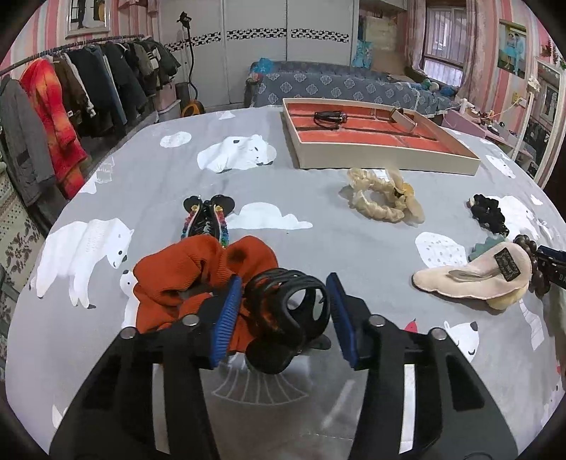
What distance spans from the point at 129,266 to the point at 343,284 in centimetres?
17.8

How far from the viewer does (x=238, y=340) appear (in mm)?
113

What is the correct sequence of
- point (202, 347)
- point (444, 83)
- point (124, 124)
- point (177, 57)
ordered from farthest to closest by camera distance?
1. point (177, 57)
2. point (444, 83)
3. point (124, 124)
4. point (202, 347)

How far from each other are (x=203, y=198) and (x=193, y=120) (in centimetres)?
28.8

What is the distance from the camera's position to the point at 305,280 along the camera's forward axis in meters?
0.104

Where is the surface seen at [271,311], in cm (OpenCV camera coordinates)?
(-0.5, 4.0, 9.7)

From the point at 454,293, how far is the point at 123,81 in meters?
1.932

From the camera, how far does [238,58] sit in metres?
2.547

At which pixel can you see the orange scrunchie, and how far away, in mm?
(184, 275), 114 mm

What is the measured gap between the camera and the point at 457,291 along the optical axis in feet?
0.412

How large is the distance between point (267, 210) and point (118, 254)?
0.500 ft

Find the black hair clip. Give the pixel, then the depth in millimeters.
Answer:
(283, 314), 94 millimeters

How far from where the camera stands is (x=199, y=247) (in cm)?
12.5

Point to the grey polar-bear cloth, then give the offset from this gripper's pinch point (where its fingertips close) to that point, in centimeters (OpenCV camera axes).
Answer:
(318, 226), offset (3.1, -3.4, 6.0)

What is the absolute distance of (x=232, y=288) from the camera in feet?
0.327

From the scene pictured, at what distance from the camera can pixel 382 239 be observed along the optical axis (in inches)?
7.04

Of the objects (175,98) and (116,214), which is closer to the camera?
(116,214)

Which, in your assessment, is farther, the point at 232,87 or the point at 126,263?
the point at 232,87

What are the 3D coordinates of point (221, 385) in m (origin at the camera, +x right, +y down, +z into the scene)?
(-0.036, 0.094, 0.100)

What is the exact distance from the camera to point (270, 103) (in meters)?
1.344
